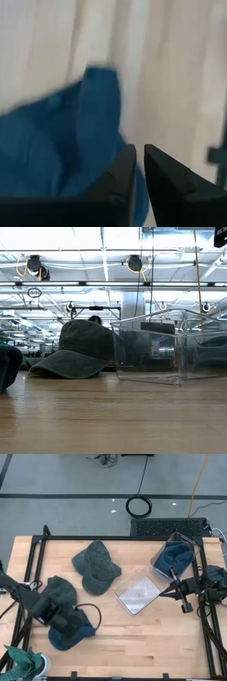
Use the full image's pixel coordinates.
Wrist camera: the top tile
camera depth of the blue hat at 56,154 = 0.240 m
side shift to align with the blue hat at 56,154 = 0.083 m to the left
